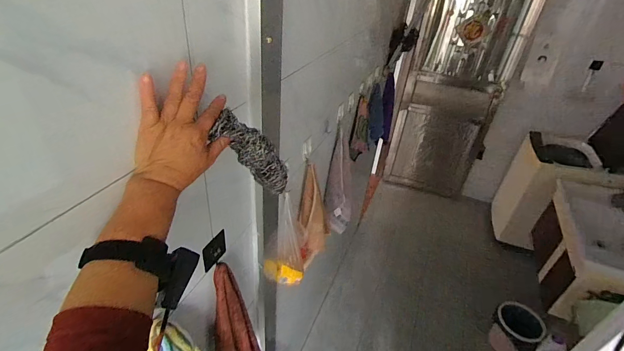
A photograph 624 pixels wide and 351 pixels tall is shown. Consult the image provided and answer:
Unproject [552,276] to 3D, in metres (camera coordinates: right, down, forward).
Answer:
(1.447, 0.607, 2.001)

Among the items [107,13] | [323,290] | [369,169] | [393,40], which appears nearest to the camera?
[107,13]

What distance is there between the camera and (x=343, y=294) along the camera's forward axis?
243.3 cm

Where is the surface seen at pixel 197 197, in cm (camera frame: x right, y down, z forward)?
(-18.8, 3.6, 54.8)

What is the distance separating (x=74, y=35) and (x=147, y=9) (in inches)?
3.24

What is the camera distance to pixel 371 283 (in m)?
2.538

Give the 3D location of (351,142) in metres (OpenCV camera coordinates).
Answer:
(0.177, -0.147, 1.493)

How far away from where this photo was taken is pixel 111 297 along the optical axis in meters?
0.323

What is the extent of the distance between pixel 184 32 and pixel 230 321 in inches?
23.58

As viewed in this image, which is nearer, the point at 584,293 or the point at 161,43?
the point at 161,43

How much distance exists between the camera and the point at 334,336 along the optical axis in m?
2.099

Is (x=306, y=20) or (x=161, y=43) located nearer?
(x=161, y=43)

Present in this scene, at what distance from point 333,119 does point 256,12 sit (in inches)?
26.66

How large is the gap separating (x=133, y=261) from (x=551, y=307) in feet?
7.670

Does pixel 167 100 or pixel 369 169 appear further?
pixel 369 169

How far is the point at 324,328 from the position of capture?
2331 millimetres

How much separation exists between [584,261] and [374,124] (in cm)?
140.3

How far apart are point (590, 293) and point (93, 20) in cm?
237.8

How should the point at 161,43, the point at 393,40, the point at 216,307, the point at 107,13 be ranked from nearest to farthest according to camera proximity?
1. the point at 107,13
2. the point at 161,43
3. the point at 216,307
4. the point at 393,40

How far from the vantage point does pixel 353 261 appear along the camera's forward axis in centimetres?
252.1

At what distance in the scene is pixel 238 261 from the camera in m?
0.774

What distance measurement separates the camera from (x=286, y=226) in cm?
92.9

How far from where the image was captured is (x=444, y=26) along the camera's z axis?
255.9 centimetres
